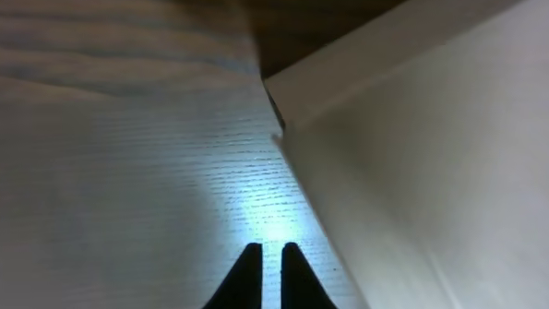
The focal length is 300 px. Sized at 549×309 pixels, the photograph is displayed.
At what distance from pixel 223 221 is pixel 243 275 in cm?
13.2

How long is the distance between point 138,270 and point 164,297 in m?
0.03

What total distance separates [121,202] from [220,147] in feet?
0.23

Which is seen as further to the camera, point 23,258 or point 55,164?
point 23,258

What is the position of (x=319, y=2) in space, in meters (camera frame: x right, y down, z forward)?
(0.023, -0.079, 0.155)

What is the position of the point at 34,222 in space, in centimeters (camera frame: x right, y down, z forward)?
(-14.8, 4.2, 18.1)

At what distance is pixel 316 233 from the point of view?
21.2 centimetres

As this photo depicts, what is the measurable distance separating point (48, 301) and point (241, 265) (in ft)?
0.69

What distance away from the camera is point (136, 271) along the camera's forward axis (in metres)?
0.20

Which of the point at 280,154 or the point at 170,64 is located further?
the point at 280,154

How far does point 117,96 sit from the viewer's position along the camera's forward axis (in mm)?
160

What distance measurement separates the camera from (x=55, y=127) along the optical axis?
0.530ft

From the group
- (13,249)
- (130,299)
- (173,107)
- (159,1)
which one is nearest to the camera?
(159,1)

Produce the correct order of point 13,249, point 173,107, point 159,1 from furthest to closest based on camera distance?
point 13,249 > point 173,107 > point 159,1

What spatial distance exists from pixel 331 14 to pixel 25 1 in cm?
14.9

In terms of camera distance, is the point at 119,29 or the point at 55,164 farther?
the point at 55,164

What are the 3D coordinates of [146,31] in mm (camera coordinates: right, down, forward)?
(-65, -62, 150)

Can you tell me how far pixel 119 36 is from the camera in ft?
0.49

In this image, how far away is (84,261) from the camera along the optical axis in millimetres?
197

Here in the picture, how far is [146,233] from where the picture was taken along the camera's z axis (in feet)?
0.64

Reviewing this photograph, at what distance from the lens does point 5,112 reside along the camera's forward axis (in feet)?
0.51

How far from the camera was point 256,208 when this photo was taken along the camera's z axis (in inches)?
7.81

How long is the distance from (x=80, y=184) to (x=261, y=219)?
0.371ft
